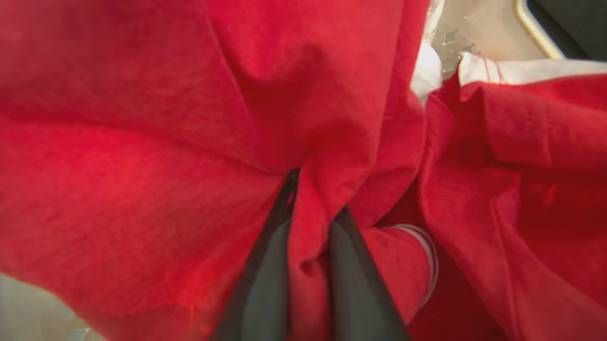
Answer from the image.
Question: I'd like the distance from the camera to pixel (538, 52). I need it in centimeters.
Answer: Close to 10.7 centimeters.

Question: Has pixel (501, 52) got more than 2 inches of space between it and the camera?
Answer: yes

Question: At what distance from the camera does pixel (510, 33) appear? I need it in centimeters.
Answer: 11.1 centimeters or so.

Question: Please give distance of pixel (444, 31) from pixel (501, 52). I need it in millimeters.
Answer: It's about 32 millimeters.

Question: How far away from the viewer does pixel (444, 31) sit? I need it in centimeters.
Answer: Looks like 12.8 centimeters.

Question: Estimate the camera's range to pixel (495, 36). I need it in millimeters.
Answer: Looks like 116 millimeters.

